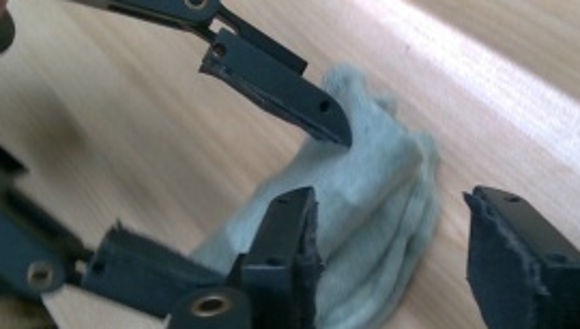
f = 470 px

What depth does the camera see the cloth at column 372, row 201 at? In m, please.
~0.112 m
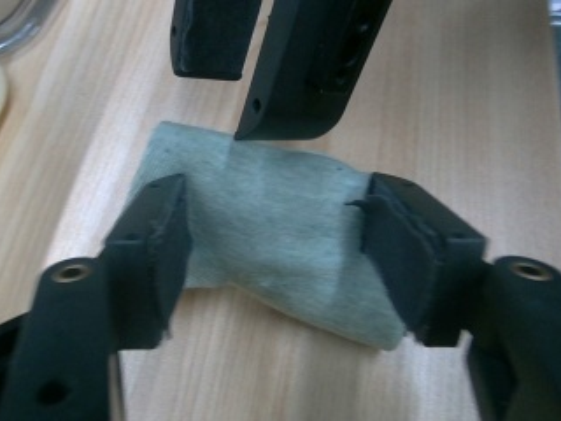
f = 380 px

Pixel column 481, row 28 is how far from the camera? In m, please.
~0.163 m
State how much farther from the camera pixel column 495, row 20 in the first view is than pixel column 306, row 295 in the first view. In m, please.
~0.080 m
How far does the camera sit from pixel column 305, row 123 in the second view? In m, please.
~0.101 m
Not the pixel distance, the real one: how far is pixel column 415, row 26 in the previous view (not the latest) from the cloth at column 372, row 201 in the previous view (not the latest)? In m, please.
~0.081 m
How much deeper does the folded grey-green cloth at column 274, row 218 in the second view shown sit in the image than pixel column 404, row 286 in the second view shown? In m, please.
~0.024 m
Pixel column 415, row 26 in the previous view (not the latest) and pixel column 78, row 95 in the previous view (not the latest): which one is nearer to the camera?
Pixel column 415, row 26 in the previous view (not the latest)
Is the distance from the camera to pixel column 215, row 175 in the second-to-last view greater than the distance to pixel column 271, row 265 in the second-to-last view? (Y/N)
Y
